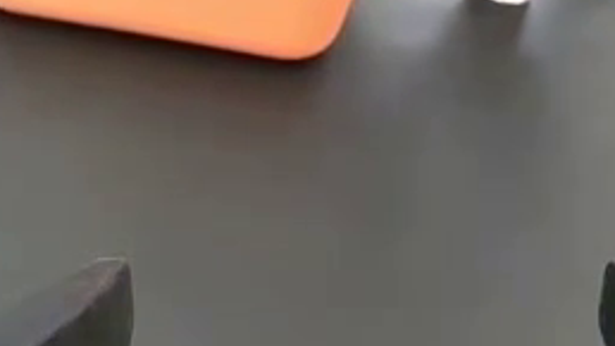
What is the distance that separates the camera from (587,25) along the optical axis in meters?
0.491

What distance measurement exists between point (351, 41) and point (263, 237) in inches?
6.40

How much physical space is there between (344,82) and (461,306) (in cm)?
14.3

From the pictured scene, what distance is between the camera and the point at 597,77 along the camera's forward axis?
43.9 cm

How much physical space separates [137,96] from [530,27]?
10.01 inches

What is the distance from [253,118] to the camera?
0.347 metres

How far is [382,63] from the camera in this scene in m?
0.406

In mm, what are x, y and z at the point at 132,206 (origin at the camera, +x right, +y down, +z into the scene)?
(-66, 12, 289)

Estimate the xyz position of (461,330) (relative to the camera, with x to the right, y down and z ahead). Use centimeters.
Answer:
(5.4, 5.5, 27.3)

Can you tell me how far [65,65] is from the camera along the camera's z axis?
35.0 centimetres

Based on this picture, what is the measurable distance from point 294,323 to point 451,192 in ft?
0.348

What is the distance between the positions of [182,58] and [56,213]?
12.1 centimetres

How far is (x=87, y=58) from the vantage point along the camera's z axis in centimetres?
35.7

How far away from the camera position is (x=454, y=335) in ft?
0.890

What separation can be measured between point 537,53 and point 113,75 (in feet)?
0.793

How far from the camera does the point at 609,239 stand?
0.328 metres

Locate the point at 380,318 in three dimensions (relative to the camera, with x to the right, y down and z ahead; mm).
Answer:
(25, 51, 271)

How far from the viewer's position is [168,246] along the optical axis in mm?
277
